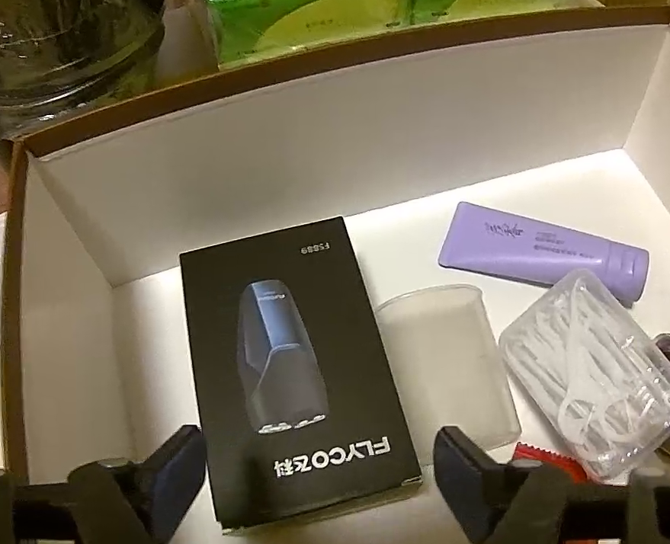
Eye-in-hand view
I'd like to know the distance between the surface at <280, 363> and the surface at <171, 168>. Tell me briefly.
Straight line: 10.2 cm.
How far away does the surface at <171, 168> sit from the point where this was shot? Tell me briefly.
About 24.9 cm from the camera.
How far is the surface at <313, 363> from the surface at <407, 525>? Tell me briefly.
Around 8.4 cm, point to point.
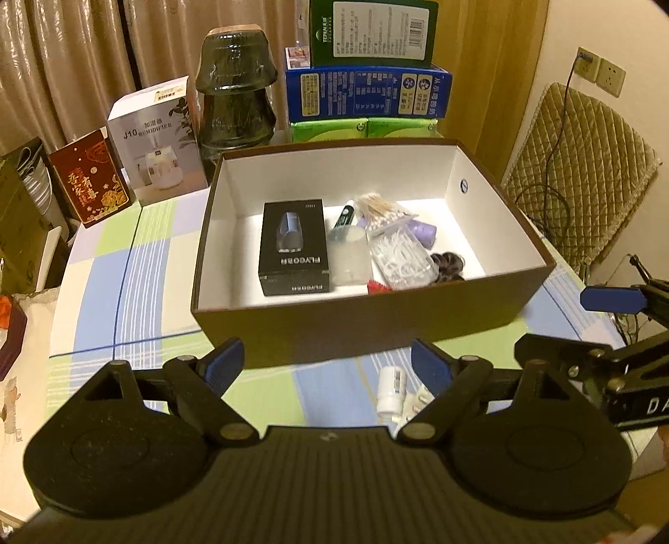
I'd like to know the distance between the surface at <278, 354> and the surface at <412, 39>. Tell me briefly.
Straight line: 48.8 cm.
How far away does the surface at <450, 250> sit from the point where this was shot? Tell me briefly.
About 42.2 cm from the camera.
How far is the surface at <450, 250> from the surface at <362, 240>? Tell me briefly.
Around 13.0 cm, point to point.
